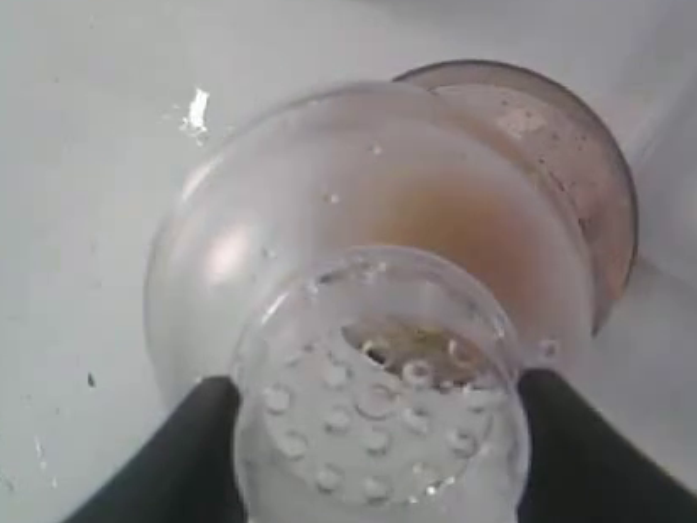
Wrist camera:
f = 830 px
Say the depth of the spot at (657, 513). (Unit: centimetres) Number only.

8.2

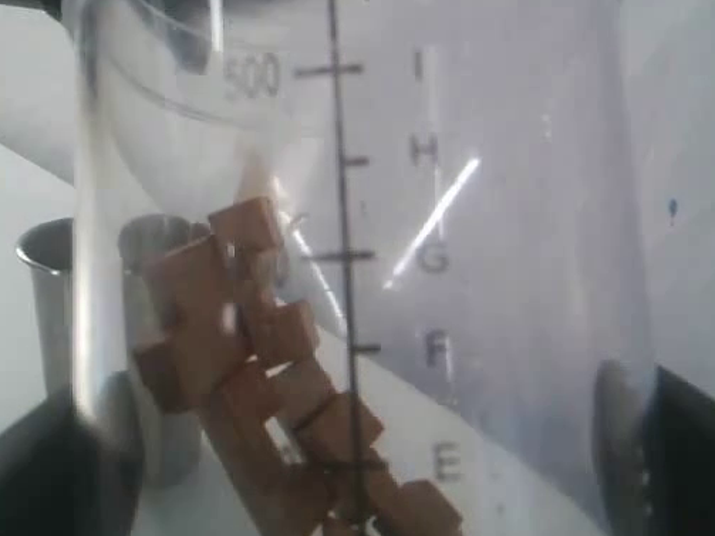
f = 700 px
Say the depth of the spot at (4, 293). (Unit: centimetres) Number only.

56.0

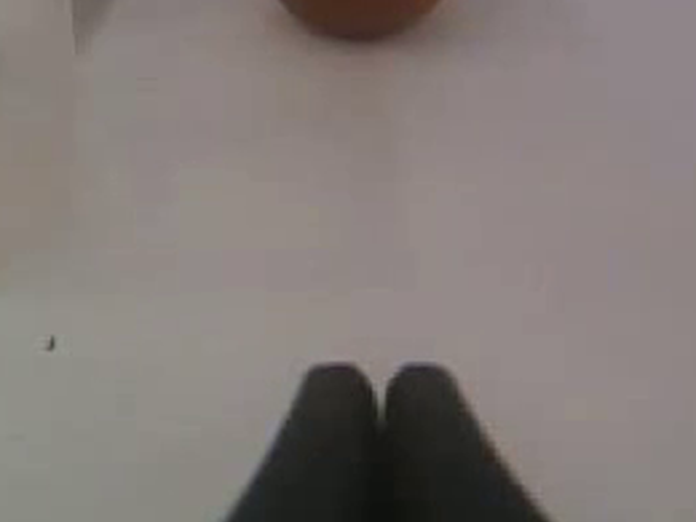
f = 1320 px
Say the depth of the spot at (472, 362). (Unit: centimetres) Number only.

34.5

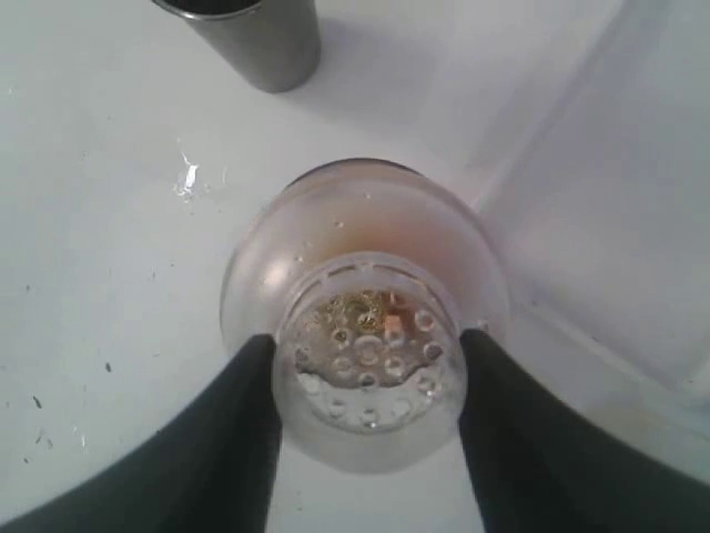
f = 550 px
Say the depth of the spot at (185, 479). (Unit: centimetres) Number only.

7.1

